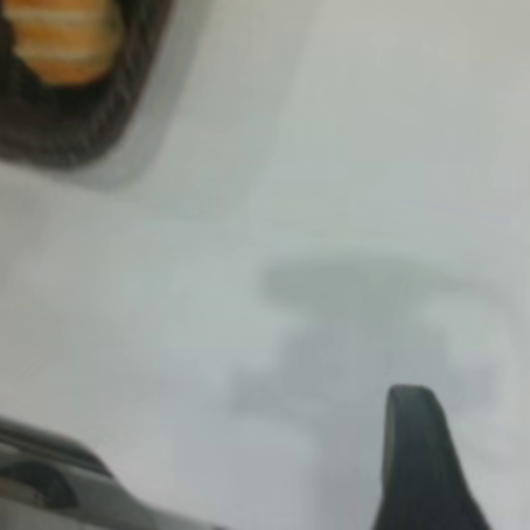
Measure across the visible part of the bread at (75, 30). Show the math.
Real size ≈ 5.7 cm
Edges: (13, 30), (121, 30)
Size in pixels = 121 − 13 = 108 px
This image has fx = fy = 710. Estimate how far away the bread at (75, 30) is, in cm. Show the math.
Depth = focal length × real size ÷ size in pixels = 710 × 5.7 ÷ 108 = 37.5 cm
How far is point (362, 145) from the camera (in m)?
0.450
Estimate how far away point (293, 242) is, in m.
0.448
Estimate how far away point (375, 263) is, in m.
0.449
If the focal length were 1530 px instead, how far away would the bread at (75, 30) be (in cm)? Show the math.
Depth = focal length × real size ÷ size in pixels = 1530 × 5.7 ÷ 108 = 80.8 cm
